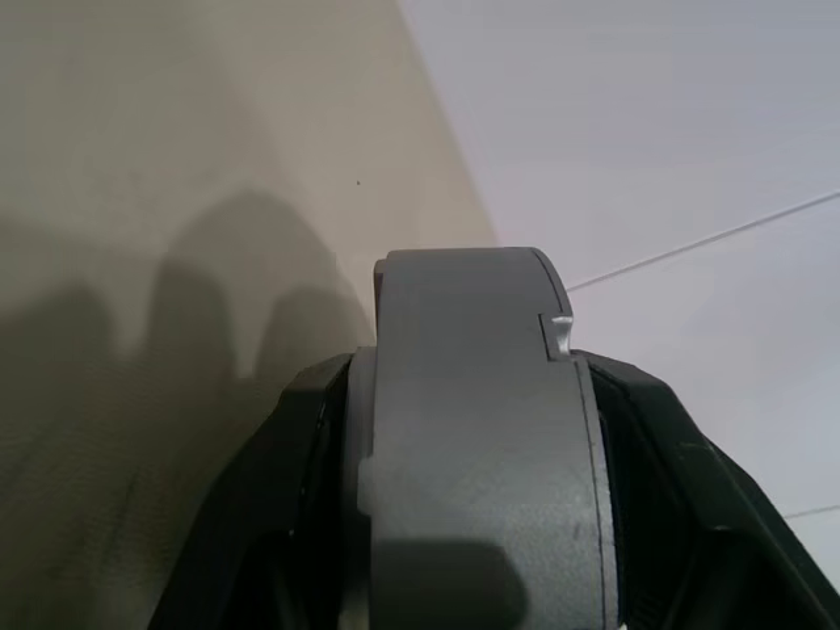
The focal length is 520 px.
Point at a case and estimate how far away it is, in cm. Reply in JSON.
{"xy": [473, 460], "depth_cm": 6.5}
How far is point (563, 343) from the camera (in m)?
0.076
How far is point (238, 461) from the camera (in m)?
0.068
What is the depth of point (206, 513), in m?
0.064
